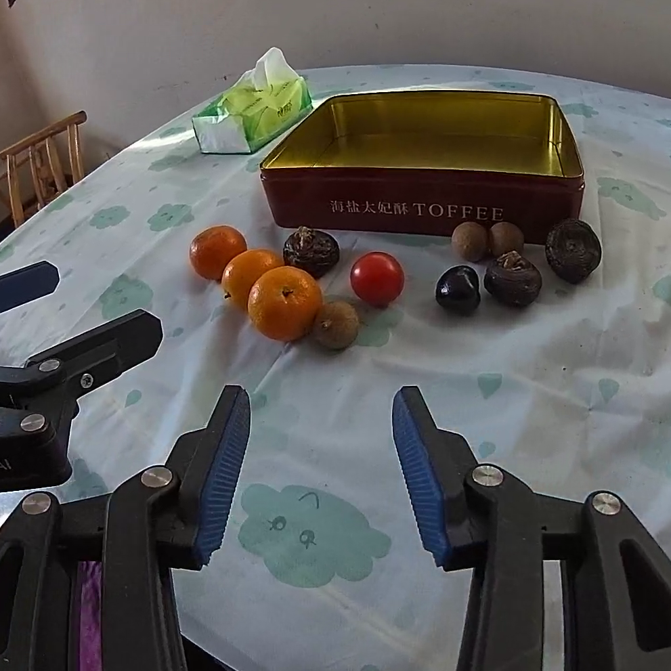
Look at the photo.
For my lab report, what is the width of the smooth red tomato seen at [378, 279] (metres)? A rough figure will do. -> 0.03
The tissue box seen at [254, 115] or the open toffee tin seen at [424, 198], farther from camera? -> tissue box
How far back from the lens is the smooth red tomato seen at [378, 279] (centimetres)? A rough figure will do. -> 23
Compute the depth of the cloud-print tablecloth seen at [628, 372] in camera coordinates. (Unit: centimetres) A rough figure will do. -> 17
